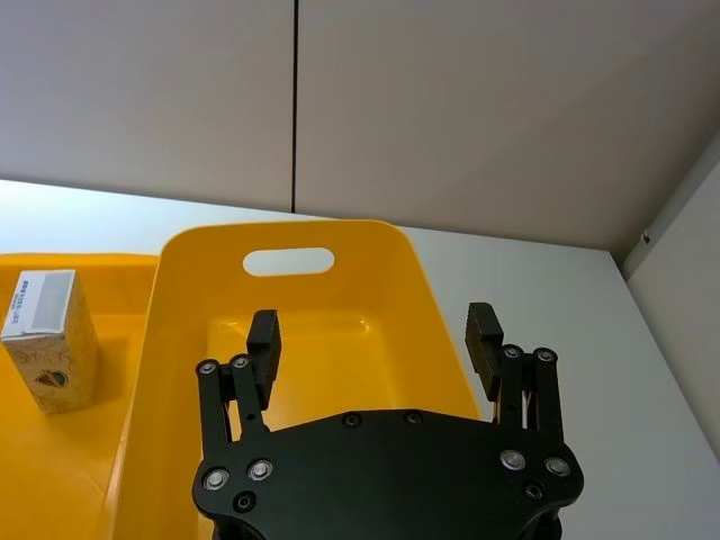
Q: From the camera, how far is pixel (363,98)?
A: 451 millimetres.
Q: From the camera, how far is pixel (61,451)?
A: 321 millimetres.
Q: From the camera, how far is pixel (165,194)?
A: 544 millimetres.
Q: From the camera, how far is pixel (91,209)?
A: 504 millimetres.
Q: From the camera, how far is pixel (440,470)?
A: 108 millimetres.
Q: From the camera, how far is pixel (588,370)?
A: 460 millimetres.
